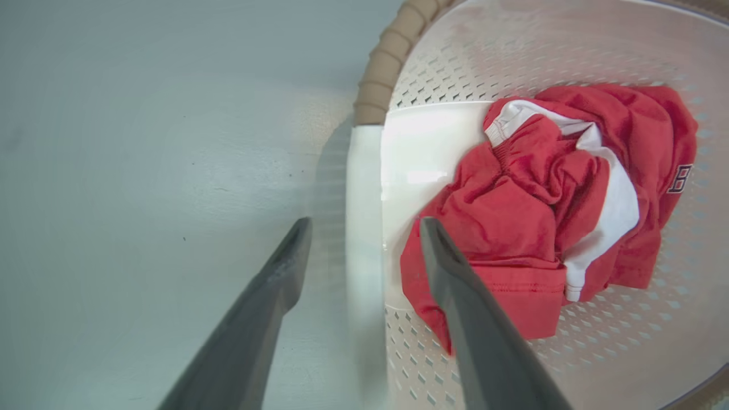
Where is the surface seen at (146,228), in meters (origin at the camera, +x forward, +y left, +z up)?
(0.200, 0.166, -0.007)

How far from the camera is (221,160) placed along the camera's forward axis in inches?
8.26

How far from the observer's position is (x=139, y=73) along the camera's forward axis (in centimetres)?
18.8

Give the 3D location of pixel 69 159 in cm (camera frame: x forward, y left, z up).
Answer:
(18.2, 21.1, 4.2)

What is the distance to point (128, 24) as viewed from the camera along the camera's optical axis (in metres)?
0.182

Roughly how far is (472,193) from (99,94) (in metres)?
0.279

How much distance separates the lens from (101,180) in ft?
0.619

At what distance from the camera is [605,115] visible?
0.625 ft

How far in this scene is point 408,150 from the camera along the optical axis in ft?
0.739

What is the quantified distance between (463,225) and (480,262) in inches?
1.14

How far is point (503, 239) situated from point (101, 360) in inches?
12.56

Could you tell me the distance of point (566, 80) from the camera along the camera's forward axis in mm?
195

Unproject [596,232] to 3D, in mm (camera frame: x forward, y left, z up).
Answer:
(190, -159, -10)

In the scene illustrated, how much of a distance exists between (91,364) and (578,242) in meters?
0.386

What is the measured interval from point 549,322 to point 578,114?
6.10 inches

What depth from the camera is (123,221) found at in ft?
0.641

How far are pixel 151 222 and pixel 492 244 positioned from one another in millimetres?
250

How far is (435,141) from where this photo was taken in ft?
0.754
